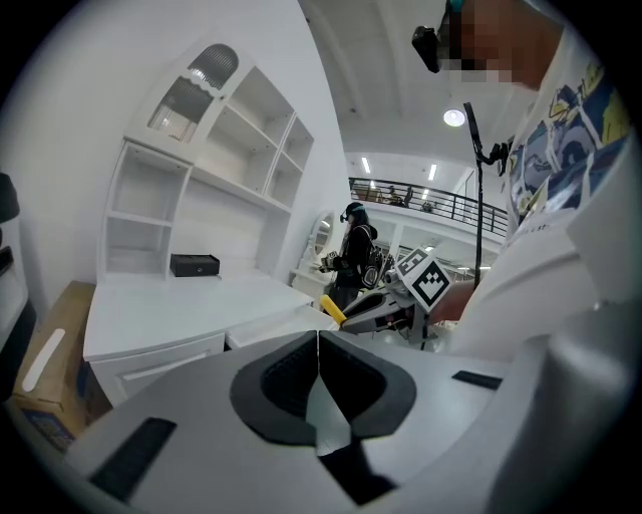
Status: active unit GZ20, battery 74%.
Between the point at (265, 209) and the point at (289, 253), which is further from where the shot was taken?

the point at (289, 253)

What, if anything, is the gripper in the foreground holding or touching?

A pale patch is visible between the black jaws, but no object is clearly being held.

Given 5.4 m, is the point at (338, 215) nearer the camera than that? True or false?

true

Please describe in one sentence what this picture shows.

A wide-angle view from above a gripper shows a white desk with shelving against a white wall, a person in a patterned white top at the right, and another person in dark clothing farther back beneath a railed balcony.

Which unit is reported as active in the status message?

Unit GZ20

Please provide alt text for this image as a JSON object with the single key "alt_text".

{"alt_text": "Fisheye view over a gripper's black jaws toward a white desk with shelves, with people and a balcony in a bright indoor space."}

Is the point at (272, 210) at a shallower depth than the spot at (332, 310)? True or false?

false

